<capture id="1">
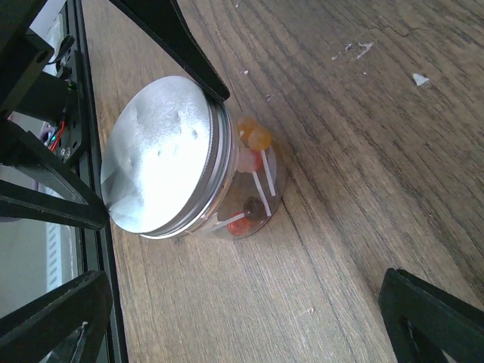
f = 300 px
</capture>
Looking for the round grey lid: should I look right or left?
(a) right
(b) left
(b) left
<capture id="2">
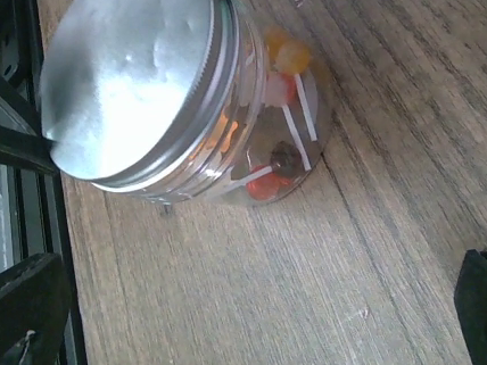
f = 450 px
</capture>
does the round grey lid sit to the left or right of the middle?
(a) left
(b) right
(a) left
